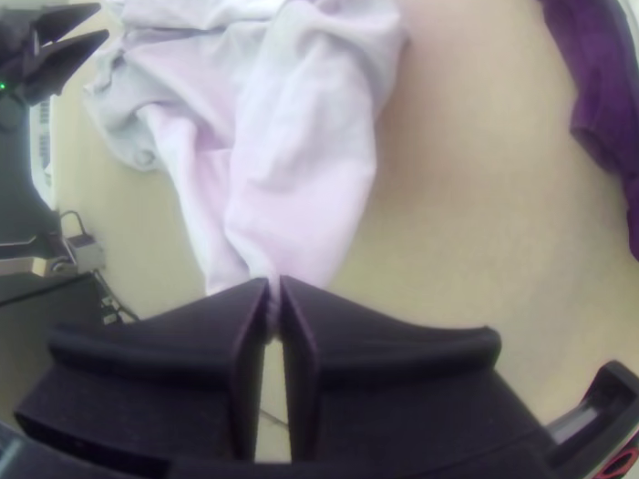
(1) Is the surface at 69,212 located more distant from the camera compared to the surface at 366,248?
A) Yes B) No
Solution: A
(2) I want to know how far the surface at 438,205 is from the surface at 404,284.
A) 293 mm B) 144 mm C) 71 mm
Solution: C
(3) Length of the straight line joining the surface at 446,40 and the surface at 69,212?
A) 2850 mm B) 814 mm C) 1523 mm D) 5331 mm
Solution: B
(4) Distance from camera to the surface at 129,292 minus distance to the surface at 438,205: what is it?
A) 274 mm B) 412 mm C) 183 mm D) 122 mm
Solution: A
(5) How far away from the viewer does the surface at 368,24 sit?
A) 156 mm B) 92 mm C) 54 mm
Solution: A
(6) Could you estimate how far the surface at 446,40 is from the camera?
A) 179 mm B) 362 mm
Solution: A
